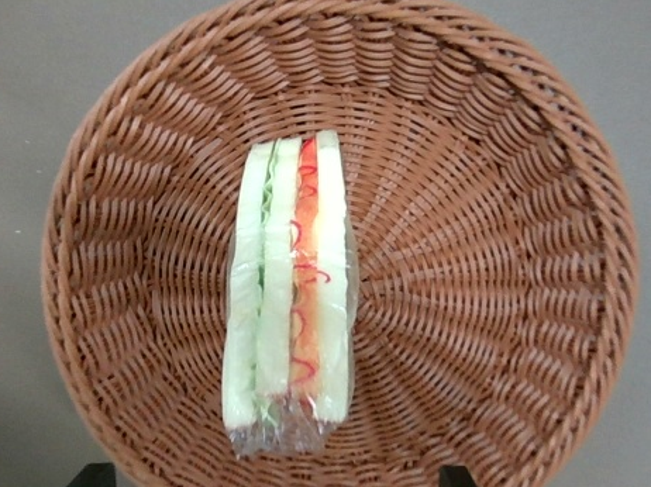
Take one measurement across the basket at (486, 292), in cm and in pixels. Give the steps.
True size ≈ 28.9 cm
Edge pixels: (42, 271), (637, 271)
Size in pixels = 637 − 42 = 595 px
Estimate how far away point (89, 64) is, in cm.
30.1
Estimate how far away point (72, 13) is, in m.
0.30
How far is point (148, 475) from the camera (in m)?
0.29
